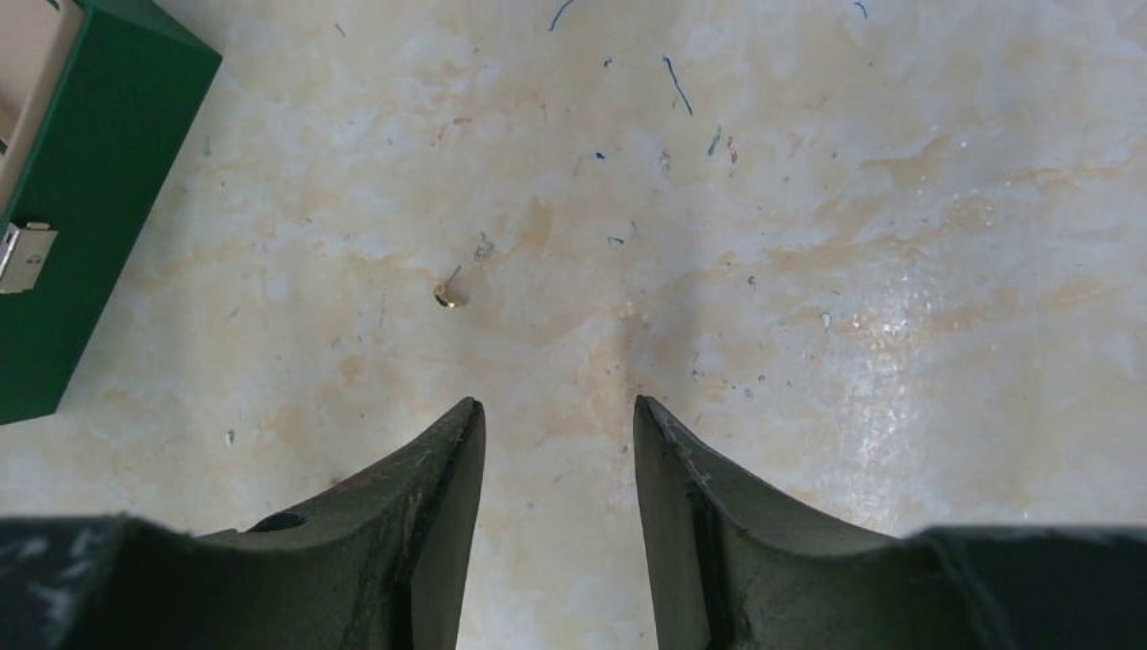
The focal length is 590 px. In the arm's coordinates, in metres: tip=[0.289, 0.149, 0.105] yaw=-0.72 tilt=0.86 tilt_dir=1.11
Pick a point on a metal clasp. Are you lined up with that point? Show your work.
Metal clasp: pixel (30, 237)
Spot straight below the gripper: (627, 369)
Gap right in the image ≈ -0.251 m
Gap up in the image ≈ 0.054 m
Image right, in the arm's axes = (cos(yaw), sin(yaw)) = (cos(-0.72), sin(-0.72)) = (0.752, -0.659)
Image up, in the arm's axes = (-sin(yaw), cos(yaw)) = (0.659, 0.752)
Move = gap right × image right + gap up × image up = -0.251 × (0.752, -0.659) + 0.054 × (0.659, 0.752) = (-0.153, 0.206) m
New position = tip + move = (0.289, 0.149) + (-0.153, 0.206) = (0.136, 0.355) m
Distance to move = √((-0.153)² + 0.206²) = 0.257 m
Lined up (within 0.02 m)? 0.257 ≥ 0.02, so no
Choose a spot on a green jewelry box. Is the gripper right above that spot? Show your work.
Green jewelry box: pixel (106, 68)
Spot straight below the gripper: (627, 369)
Gap right in the image ≈ -0.207 m
Gap up in the image ≈ 0.122 m
Image right, in the arm's axes = (cos(yaw), sin(yaw)) = (cos(-0.72), sin(-0.72)) = (0.752, -0.659)
Image up, in the arm's axes = (-sin(yaw), cos(yaw)) = (0.659, 0.752)
Move = gap right × image right + gap up × image up = -0.207 × (0.752, -0.659) + 0.122 × (0.659, 0.752) = (-0.075, 0.228) m
New position = tip + move = (0.289, 0.149) + (-0.075, 0.228) = (0.214, 0.377) m
Distance to move = √((-0.075)² + 0.228²) = 0.240 m
Lined up (within 0.02 m)? 0.240 ≥ 0.02, so no
